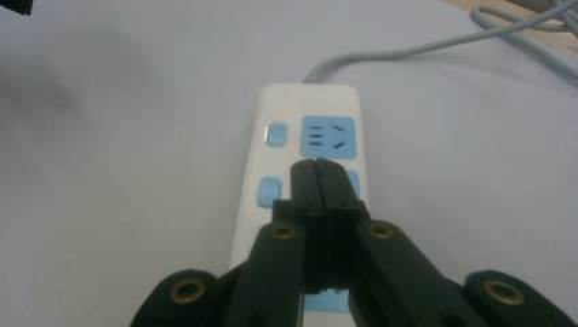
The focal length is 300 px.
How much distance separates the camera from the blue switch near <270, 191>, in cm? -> 16.6 centimeters.
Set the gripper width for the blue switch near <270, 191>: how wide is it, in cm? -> 1.2 centimeters.
